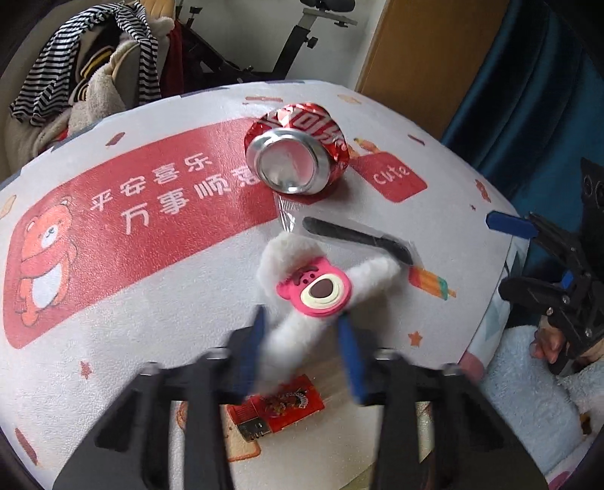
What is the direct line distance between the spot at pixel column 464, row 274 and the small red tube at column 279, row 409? 20.0 cm
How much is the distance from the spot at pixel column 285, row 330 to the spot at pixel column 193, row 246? 9.4 cm
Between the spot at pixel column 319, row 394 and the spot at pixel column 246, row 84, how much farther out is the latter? 25.2 cm
